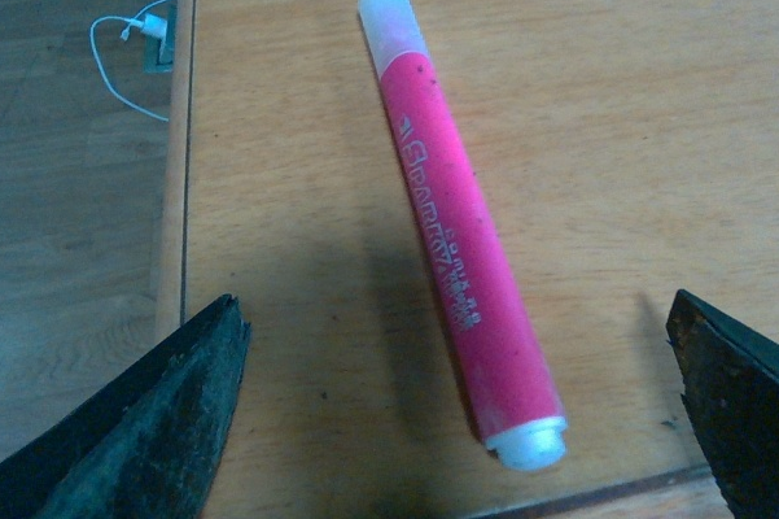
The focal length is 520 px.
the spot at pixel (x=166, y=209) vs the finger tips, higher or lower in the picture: higher
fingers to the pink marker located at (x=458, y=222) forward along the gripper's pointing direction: 1.6cm
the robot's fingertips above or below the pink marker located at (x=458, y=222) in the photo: below
